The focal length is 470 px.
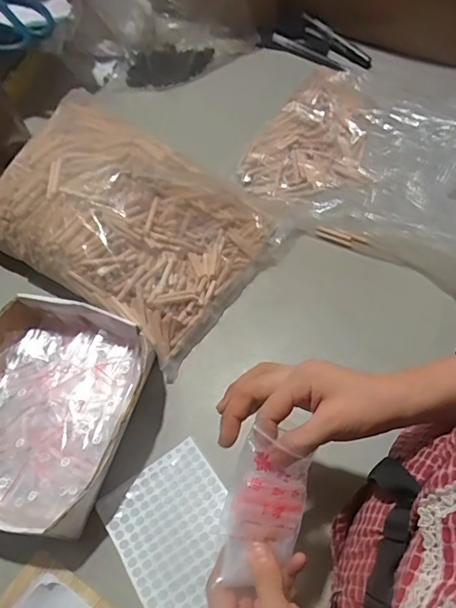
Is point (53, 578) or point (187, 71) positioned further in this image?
point (187, 71)

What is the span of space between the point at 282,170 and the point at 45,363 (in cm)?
40.6

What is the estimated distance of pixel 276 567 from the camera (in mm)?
332

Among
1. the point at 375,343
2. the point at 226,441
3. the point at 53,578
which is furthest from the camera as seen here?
the point at 375,343

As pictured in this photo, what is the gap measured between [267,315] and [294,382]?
0.251m

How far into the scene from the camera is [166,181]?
0.633m

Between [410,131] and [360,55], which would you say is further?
[360,55]

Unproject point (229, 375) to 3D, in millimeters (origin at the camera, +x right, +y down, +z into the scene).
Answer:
(5, 92, 568)

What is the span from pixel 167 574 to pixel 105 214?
399 millimetres

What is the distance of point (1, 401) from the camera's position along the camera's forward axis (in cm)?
54.8

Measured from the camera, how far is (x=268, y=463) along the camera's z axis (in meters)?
0.343

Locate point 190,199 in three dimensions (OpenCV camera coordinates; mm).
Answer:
(-41, -120, 636)

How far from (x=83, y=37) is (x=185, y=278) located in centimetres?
51.4

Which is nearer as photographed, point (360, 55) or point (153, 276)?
point (153, 276)

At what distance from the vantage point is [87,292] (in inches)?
23.09

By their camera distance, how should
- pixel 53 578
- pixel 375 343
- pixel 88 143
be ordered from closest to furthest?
pixel 53 578, pixel 375 343, pixel 88 143

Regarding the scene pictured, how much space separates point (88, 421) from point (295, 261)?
32.6 centimetres

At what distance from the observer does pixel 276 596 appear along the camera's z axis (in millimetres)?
311

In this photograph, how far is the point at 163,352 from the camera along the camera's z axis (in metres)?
0.562

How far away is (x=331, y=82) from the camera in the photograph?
0.771 meters

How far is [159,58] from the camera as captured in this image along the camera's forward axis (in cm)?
85.2

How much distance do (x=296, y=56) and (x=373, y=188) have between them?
1.062 ft

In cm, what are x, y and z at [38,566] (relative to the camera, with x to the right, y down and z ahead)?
(-19.5, 27.3, 46.5)
